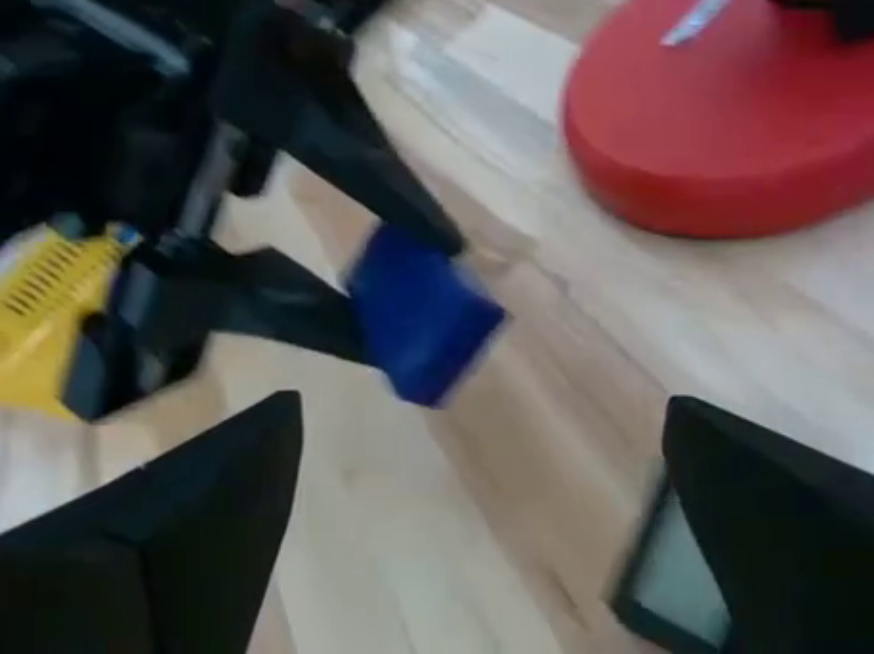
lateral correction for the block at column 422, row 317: left
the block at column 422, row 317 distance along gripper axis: 5.6 cm
